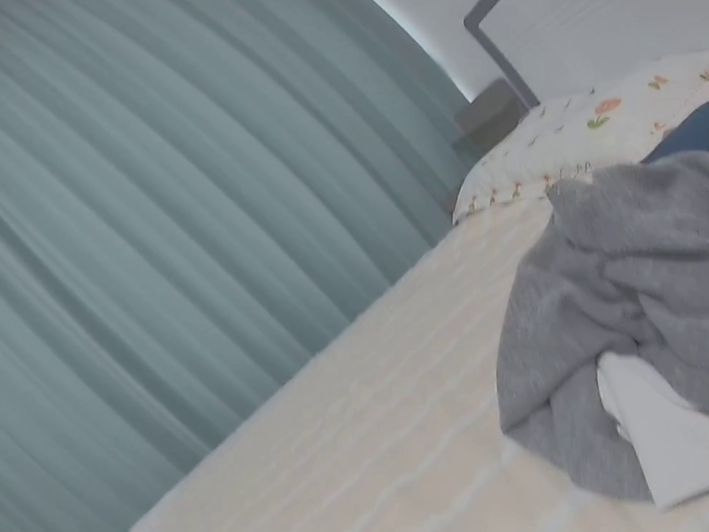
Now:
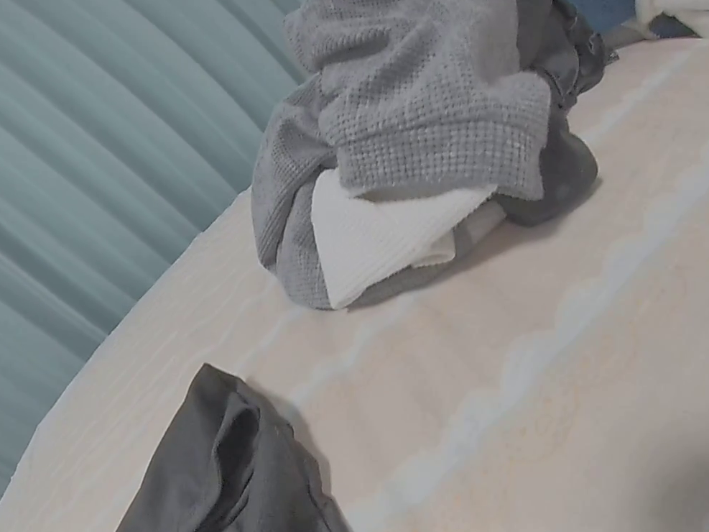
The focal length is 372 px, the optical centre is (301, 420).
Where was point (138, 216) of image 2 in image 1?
[243, 330]
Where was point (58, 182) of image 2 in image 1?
[166, 291]
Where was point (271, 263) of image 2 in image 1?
[516, 430]
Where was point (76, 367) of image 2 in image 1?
[169, 469]
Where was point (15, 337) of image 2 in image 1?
[108, 435]
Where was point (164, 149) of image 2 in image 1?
[271, 267]
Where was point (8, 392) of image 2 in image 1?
[93, 486]
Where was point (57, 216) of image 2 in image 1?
[163, 324]
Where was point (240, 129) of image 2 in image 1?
[343, 250]
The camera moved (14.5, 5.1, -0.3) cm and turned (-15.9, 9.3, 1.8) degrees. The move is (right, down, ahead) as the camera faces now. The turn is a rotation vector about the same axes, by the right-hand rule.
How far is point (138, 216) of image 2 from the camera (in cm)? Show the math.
In image 1: (243, 330)
Lens distortion: too large to triangulate
Depth ≈ 117.3 cm
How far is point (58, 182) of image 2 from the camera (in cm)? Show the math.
In image 1: (166, 291)
Lens distortion: too large to triangulate
Depth ≈ 102.7 cm
